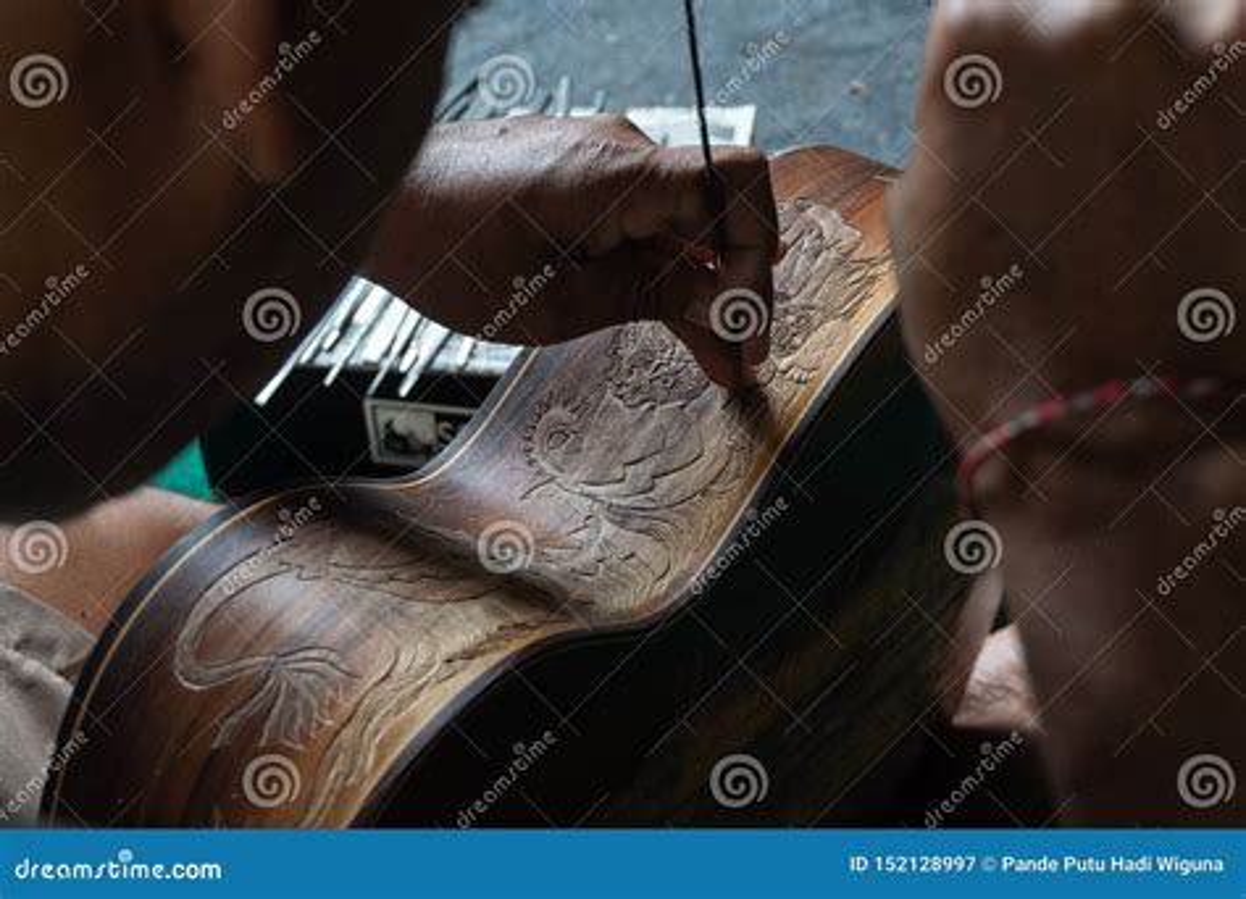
Quick one: depth of point (1063, 72)? No need to be exact.
Answer: That's 103 centimetres.
camera to the carved wooden guitar distance pls
No need to be exact.
Answer: Its depth is about 117 centimetres.
Has point (968, 95) got more than 200 centimetres of space between it and the camera? Answer yes or no.
Answer: no
Could you check if point (669, 561) is closer to the camera than 300 centimetres? Answer yes or no.
Answer: yes
Please report the distance between the lens and point (435, 498). No need to be exact.
Answer: 119 centimetres from the camera.
Estimate the true distance between point (669, 561) and the carved wooden guitar at (566, 592). No need to be exact.
Answer: It comes to 6 centimetres.
